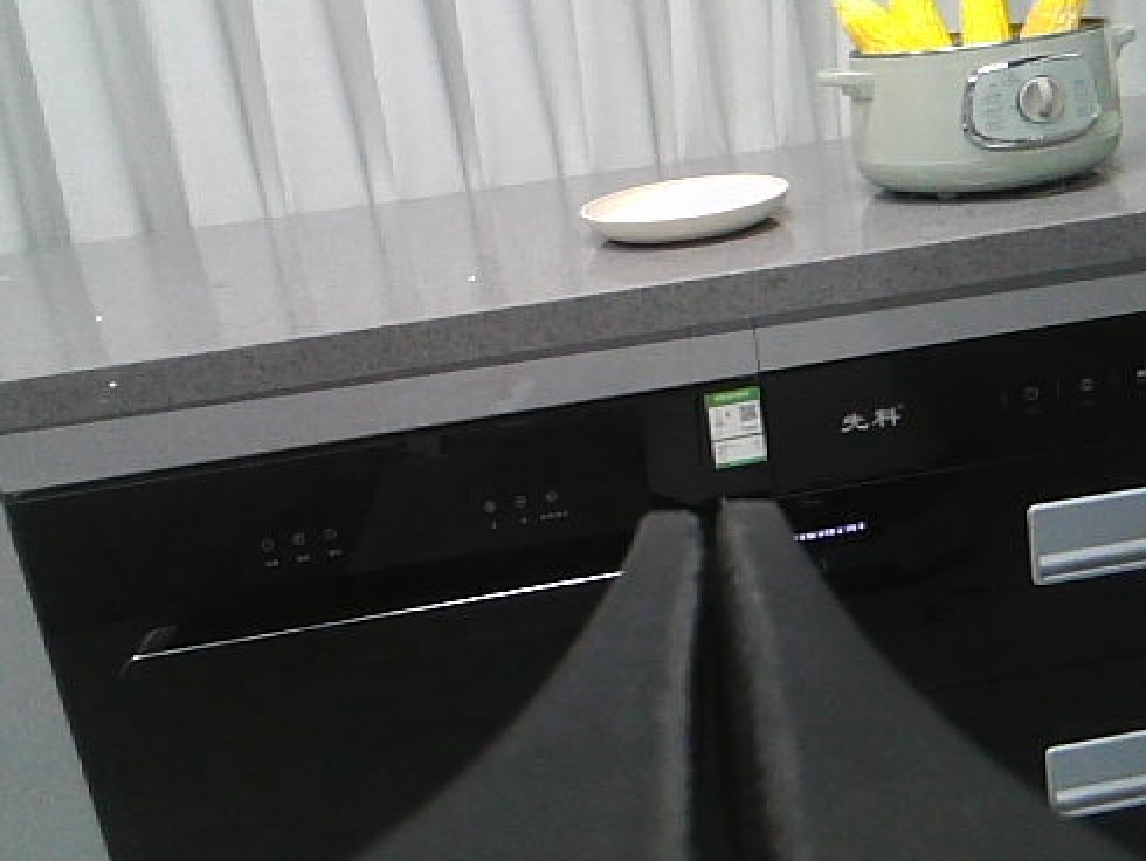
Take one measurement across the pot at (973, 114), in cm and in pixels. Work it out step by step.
Real size: about 23.0 cm
Opposite edges: (855, 131), (1116, 94)
Apparent size = sqrt((1116 - 855)^2 + (131 - 94)^2) = 264 px
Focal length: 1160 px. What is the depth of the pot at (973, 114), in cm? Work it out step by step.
Distance from the camera = focal length * real size / apparent size = 1160 * 23.0 / 264 = 101.1 cm
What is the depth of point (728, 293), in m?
0.909
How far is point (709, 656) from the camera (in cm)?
10.9
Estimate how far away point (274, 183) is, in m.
1.508
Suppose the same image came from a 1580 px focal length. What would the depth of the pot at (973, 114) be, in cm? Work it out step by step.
Distance from the camera = focal length * real size / apparent size = 1580 * 23.0 / 264 = 137.7 cm
